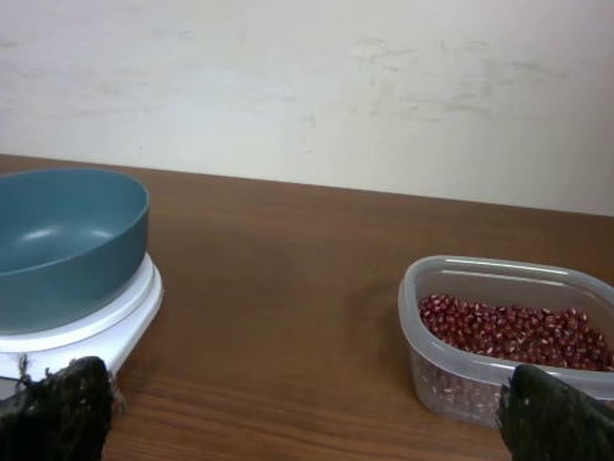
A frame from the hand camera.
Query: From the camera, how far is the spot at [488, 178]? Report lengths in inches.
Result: Looking through the camera, the spot at [488, 178] is about 23in away.
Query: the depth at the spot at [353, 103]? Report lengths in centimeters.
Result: The range from the camera to the spot at [353, 103] is 57cm.
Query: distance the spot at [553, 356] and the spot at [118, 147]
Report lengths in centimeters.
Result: The straight-line distance between the spot at [553, 356] and the spot at [118, 147] is 63cm.
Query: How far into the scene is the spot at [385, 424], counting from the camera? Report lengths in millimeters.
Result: The camera sees the spot at [385, 424] at a depth of 280mm.
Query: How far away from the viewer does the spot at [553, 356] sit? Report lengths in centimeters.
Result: The spot at [553, 356] is at a depth of 29cm.
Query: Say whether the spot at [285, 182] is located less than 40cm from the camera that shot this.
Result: no
